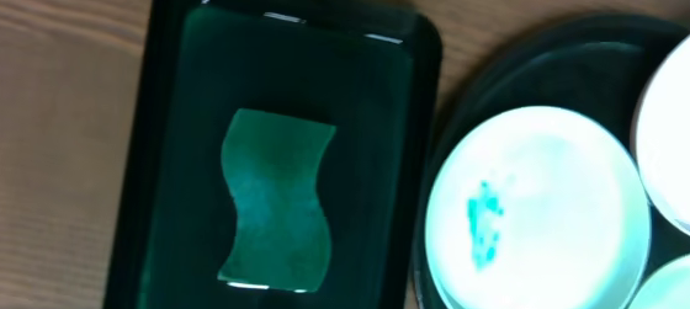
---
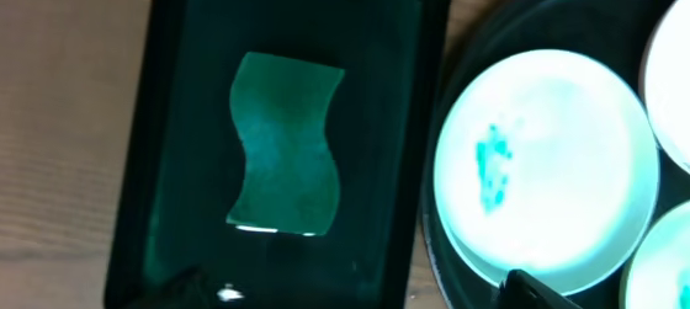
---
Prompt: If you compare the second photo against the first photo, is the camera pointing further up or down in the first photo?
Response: up

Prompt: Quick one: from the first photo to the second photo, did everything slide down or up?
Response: up

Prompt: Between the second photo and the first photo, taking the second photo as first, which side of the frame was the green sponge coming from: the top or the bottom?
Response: the top

